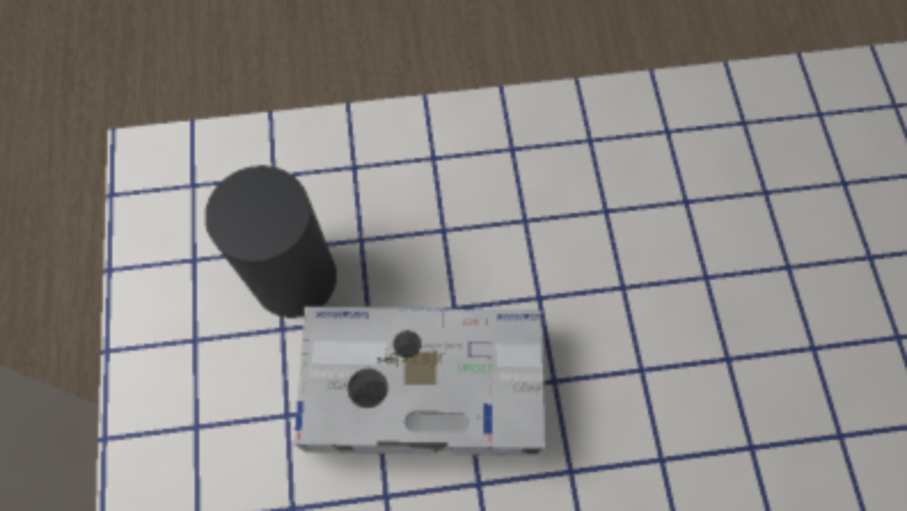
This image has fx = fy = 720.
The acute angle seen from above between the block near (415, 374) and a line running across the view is 1 degree.
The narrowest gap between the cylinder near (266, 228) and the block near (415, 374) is 0.7 cm.
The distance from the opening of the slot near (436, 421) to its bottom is 0.4 cm.
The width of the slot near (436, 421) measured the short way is 1.0 cm.
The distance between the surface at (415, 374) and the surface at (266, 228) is 10.1 cm.
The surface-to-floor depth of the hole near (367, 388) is 3.0 cm.
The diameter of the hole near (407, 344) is 1.5 cm.
